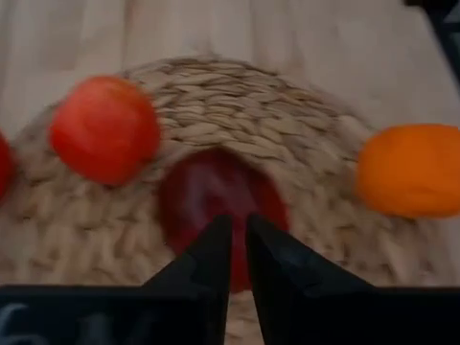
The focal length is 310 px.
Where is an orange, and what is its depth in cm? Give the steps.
Pixel: (422, 161)
Edge pixels: (422, 124), (422, 216)
Span in pixels = 216 - 124 = 92 px
Physical span ~ 5.8 cm
Distance = focal length * physical span / span in pixels = 310 * 5.8 / 92 = 19.5 cm
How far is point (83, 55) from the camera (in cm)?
31.5
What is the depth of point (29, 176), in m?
0.248
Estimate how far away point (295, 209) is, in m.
0.242
